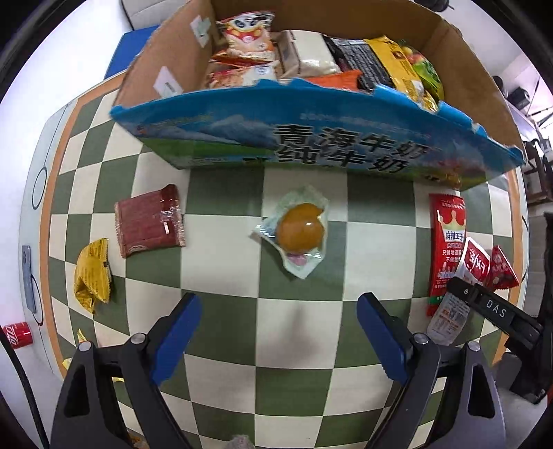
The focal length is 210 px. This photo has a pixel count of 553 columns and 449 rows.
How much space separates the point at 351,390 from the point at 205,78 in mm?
406

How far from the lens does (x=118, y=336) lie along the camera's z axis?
0.193 meters

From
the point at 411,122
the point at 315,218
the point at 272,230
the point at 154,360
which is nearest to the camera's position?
the point at 154,360

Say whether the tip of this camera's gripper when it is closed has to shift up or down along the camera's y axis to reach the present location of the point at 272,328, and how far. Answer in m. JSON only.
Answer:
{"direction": "down", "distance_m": 0.055}

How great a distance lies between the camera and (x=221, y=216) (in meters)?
0.197

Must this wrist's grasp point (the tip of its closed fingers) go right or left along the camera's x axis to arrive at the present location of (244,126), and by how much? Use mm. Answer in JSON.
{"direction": "left", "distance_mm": 20}

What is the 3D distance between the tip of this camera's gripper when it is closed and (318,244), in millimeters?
59

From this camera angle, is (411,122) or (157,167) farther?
(157,167)

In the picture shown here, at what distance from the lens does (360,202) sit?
193 mm

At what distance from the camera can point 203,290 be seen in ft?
0.633

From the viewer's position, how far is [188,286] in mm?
194

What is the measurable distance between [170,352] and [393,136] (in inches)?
6.66

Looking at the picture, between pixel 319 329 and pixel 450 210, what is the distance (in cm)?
19.5

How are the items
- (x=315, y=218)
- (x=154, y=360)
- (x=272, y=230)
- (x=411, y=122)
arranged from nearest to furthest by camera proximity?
1. (x=154, y=360)
2. (x=411, y=122)
3. (x=315, y=218)
4. (x=272, y=230)

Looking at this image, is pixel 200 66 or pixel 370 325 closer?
pixel 370 325

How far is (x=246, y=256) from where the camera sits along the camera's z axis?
0.193 m

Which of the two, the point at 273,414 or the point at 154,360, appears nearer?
the point at 154,360

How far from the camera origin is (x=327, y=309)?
187 mm

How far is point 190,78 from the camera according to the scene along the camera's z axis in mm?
176

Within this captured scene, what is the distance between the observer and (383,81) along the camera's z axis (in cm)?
15.6

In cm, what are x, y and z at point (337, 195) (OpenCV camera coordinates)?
(5.6, -3.7, 19.4)

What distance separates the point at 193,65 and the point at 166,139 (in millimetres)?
131

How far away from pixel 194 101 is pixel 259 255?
0.458 feet

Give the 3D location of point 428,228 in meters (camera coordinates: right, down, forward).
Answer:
(0.163, -0.006, 0.188)

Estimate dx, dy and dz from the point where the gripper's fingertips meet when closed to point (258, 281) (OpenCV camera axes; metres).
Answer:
(-0.018, 0.008, 0.061)

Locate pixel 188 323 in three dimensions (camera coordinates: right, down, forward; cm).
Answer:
(-4.5, 4.5, 9.4)

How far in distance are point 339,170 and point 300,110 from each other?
0.338ft
